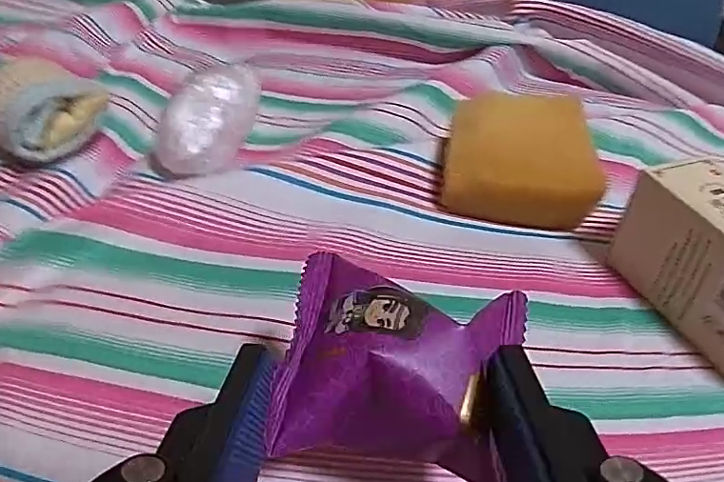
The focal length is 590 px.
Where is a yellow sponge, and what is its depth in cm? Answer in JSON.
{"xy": [522, 162], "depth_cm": 25.0}
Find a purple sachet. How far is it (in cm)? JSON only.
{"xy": [373, 377], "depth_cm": 11.0}
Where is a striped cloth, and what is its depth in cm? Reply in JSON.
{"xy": [19, 330], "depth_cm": 17.2}
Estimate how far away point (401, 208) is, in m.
0.25
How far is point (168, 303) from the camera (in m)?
0.19
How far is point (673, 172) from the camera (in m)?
0.22
